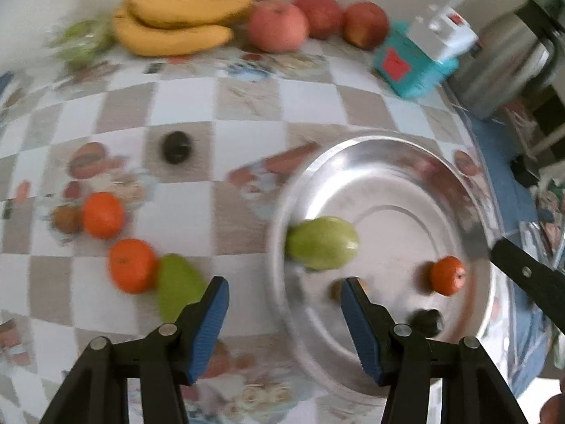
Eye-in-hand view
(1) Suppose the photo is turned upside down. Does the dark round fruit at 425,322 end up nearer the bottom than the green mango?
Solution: no
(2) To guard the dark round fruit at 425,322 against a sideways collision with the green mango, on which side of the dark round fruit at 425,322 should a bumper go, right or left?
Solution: left
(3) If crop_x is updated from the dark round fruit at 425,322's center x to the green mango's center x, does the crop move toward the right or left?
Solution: left
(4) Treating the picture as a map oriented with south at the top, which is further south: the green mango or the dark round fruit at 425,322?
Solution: the green mango
